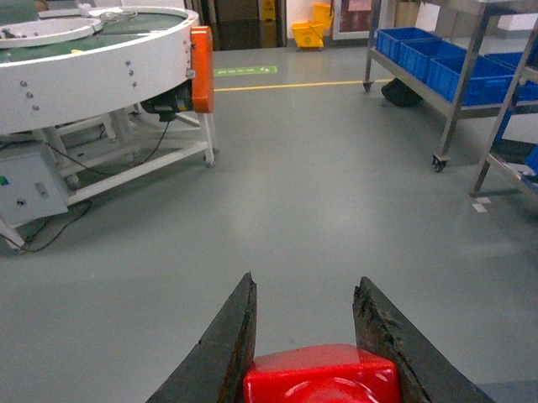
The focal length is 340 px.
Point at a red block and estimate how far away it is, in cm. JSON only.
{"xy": [329, 373], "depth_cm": 7.1}
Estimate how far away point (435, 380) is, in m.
0.063
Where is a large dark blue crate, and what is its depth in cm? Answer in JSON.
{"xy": [447, 71], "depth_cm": 194.7}
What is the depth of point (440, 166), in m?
2.065
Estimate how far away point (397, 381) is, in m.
0.069
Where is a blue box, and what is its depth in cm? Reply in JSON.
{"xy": [417, 54], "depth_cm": 227.0}
